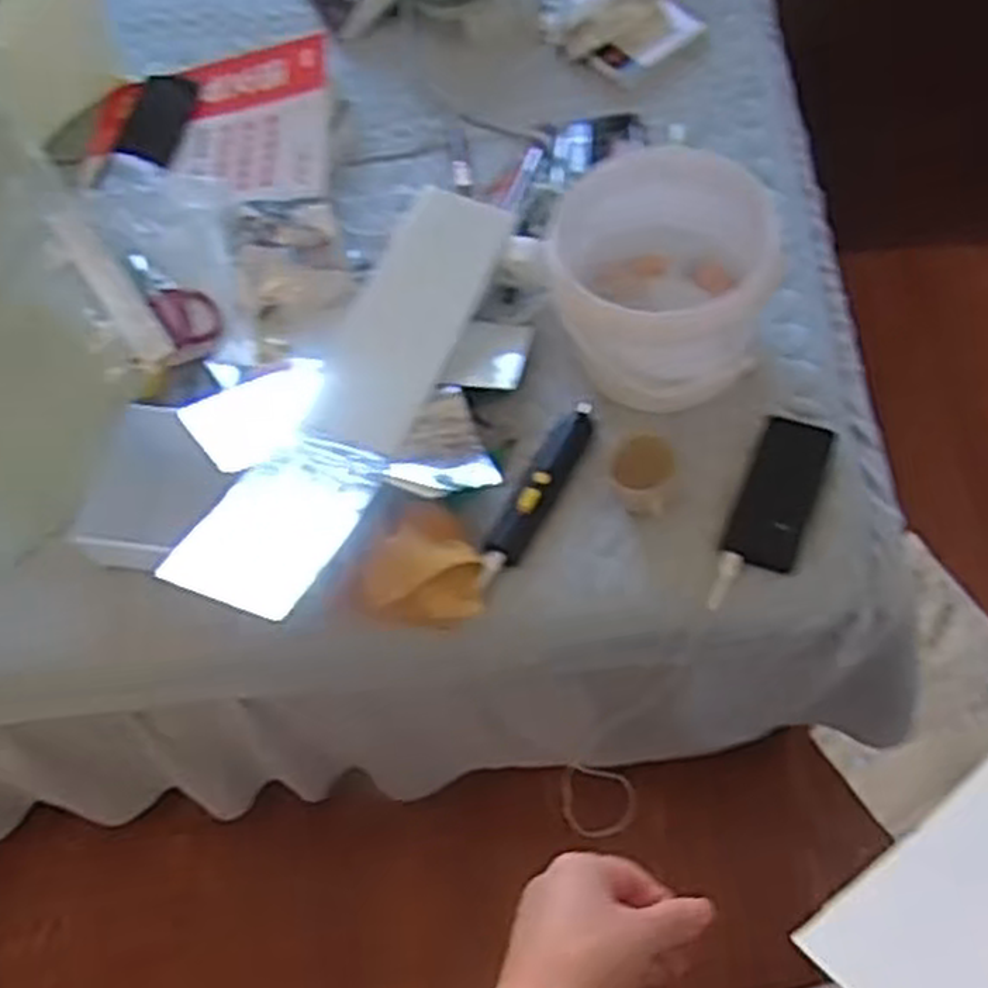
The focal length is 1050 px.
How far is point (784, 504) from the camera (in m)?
0.931
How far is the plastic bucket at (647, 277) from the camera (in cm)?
98.1
